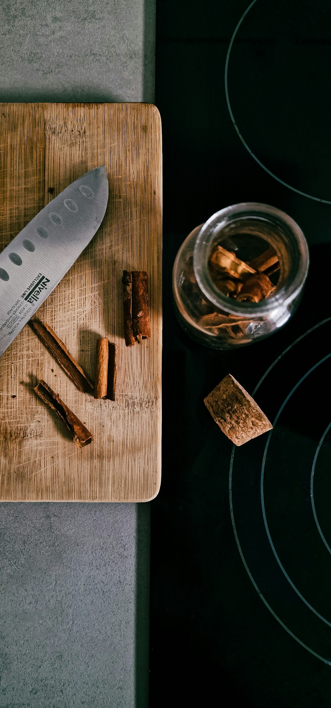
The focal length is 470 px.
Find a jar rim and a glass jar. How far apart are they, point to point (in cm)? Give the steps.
Jar rim: at (210, 238), depth ≈ 27.9 cm
Glass jar: at (243, 246), depth ≈ 30.2 cm
Gap in the image plane ≈ 2.4 cm
Depth gap = 30.2 - 27.9 = 2.3 cm
Distance = sqrt(gap in the image plane^2 + depth gap^2) = sqrt(2.4^2 + 2.3^2) = 3.3 cm
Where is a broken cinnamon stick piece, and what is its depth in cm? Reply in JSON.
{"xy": [127, 308], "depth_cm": 33.7}
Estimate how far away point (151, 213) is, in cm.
34.3
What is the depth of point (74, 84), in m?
0.372
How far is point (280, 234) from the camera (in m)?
0.285
